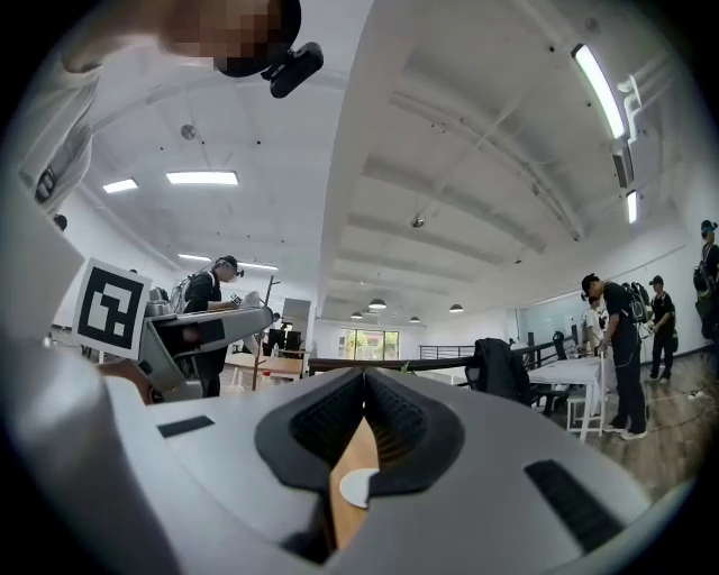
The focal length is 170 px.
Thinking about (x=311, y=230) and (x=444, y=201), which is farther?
(x=311, y=230)

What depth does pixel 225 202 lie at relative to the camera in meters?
2.947

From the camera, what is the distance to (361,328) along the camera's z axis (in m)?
6.783

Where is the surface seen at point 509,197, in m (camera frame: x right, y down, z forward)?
(2.704, -1.659, 2.365)

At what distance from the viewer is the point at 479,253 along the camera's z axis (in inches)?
174.34

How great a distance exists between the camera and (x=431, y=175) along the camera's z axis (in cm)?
233.3

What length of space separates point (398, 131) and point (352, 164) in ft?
5.165

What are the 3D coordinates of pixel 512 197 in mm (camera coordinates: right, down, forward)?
(2773, -1663, 2341)

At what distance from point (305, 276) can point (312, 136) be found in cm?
444.2

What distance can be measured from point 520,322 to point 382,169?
6.858m

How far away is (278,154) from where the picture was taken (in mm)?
2089

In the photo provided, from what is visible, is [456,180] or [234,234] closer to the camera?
[456,180]

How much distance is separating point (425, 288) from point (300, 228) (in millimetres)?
5426

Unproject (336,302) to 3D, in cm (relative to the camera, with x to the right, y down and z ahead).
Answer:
(-113.9, 68.6, 707.8)

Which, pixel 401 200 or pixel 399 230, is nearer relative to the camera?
pixel 401 200

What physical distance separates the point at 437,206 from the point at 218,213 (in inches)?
197.35

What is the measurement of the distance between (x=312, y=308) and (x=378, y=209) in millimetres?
3793

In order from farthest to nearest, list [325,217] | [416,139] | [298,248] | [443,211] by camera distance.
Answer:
[298,248]
[443,211]
[416,139]
[325,217]

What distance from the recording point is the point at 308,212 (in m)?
3.402

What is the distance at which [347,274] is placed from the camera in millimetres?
6061

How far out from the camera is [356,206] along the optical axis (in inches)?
126.20

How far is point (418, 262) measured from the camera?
5297 millimetres

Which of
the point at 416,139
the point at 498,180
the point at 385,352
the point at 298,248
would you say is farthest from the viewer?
the point at 385,352
